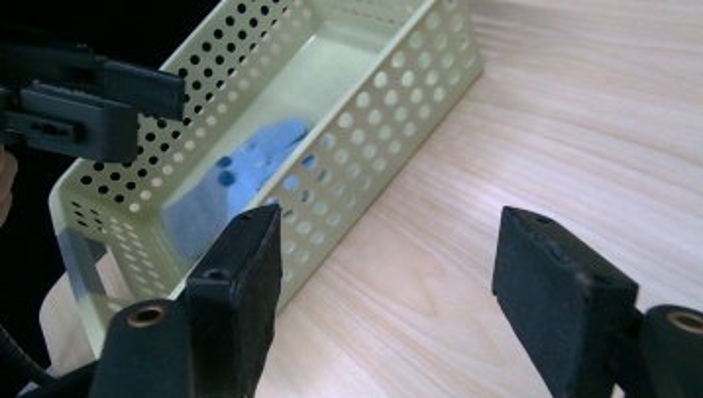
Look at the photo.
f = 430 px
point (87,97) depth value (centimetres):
16.0
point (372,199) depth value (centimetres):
28.2
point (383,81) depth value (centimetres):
24.0
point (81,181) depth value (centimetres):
35.1
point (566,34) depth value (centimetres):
27.9
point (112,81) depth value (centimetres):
21.8
